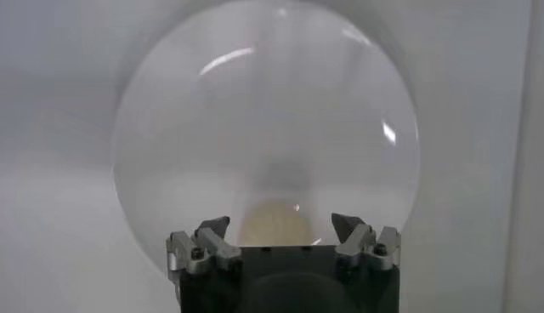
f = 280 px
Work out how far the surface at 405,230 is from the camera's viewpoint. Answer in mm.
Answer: That's 335 mm.
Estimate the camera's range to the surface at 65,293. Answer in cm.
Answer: Approximately 28.7 cm.
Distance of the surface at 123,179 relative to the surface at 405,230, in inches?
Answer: About 12.4 in, straight-line.
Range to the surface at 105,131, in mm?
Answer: The camera is 280 mm from the surface at 105,131.
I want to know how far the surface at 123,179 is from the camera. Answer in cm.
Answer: Roughly 26.6 cm from the viewpoint.
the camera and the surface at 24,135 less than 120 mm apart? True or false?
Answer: False.
